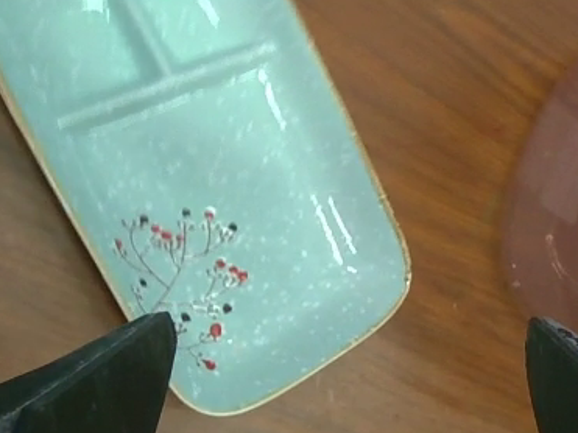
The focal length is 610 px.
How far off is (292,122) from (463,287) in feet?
0.459

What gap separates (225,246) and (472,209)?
0.516 ft

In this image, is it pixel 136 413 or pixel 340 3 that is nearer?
pixel 136 413

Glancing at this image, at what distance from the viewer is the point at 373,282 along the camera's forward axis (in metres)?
0.307

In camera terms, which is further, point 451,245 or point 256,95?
point 451,245

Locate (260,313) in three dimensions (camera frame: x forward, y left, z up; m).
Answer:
(0.292, 0.013, -0.046)

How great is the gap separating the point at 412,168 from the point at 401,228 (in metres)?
0.036

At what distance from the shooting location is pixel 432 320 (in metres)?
0.337

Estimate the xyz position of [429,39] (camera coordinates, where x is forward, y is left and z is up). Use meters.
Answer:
(0.366, -0.086, 0.108)

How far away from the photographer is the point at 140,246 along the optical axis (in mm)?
276

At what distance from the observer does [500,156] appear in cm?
37.4

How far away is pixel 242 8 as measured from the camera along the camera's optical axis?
0.999ft

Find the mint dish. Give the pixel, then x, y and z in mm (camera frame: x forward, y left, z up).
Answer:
[184, 148], at (292, 47, 31)

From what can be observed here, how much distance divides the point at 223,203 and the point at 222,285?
0.128 ft

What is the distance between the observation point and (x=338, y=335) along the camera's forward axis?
291mm

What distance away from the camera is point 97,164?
0.274m

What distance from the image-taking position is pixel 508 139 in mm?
378
